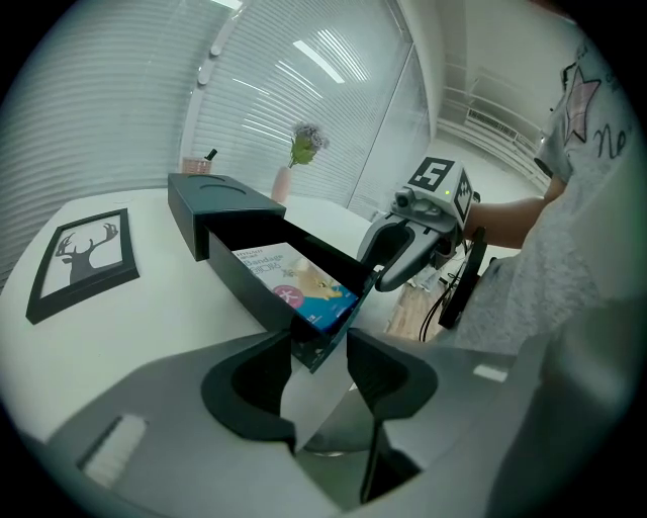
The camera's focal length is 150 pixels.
camera-nearest of point column 340, row 377 and the small cup at pixel column 196, row 162: Point column 340, row 377.
straight-line distance the printed bandage packet at pixel column 299, row 285 to point column 287, row 311: 3.3 cm.
sensor-to-printed bandage packet at pixel column 299, row 285 distance: 13.2 cm.
point column 287, row 311 or point column 355, row 253 farther away: Point column 355, row 253.
sensor-to-point column 223, row 128 distance: 35.5 cm.
